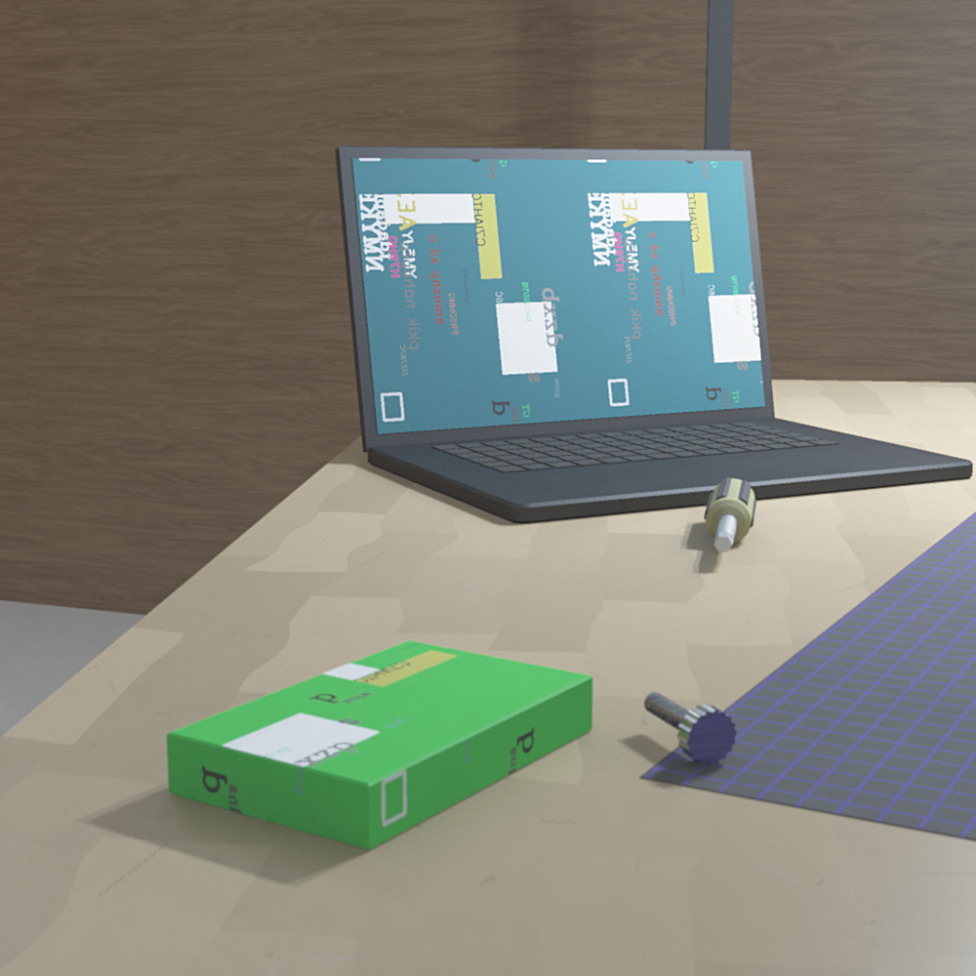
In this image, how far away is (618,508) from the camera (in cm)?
96.9

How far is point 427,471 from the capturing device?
105.1 cm

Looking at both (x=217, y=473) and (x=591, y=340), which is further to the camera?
(x=217, y=473)

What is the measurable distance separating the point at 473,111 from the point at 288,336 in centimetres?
63.2

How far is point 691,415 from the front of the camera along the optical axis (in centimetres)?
125.4

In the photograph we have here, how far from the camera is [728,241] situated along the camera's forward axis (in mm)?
1276

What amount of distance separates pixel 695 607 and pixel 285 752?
0.301m

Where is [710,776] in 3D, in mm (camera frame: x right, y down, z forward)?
(74, 96, 546)

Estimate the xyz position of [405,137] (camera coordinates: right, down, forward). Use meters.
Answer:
(-0.169, -0.720, 3.382)

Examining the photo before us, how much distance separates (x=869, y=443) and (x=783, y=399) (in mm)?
323

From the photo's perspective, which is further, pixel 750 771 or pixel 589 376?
pixel 589 376

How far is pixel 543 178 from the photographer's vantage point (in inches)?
47.54

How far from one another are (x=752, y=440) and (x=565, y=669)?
0.532 meters

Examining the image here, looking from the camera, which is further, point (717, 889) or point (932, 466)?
point (932, 466)

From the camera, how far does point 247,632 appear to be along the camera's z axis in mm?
719

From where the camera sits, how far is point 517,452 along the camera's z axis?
1.113 meters

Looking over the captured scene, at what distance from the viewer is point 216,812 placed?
51.6cm

